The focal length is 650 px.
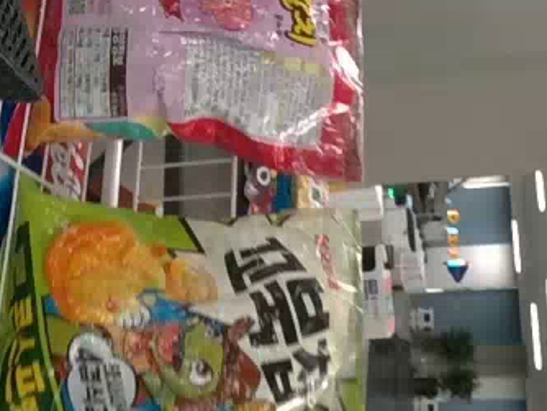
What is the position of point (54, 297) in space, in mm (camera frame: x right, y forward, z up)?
(-116, 344, -49)

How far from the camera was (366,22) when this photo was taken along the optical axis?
1.67m

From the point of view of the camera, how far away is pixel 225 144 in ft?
1.38

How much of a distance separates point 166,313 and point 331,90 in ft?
0.62

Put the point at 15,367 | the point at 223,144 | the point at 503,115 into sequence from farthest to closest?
the point at 503,115, the point at 223,144, the point at 15,367

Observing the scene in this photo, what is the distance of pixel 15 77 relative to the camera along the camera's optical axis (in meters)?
0.15

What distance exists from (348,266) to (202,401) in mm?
134

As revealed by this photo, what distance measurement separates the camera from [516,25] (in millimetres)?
1564

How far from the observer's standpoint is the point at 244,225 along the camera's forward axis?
1.378ft

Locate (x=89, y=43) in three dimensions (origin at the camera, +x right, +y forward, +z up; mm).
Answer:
(-108, 392, 95)

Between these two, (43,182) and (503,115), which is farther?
(503,115)

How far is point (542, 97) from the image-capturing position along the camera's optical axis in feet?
5.52

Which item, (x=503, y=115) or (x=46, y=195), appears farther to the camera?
(x=503, y=115)

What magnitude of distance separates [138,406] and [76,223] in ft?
0.36

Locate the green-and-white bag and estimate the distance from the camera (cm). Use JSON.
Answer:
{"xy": [192, 316], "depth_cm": 36.2}

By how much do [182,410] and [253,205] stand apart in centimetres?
101.9

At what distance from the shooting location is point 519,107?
1.73 meters

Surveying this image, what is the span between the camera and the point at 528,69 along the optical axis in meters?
1.59
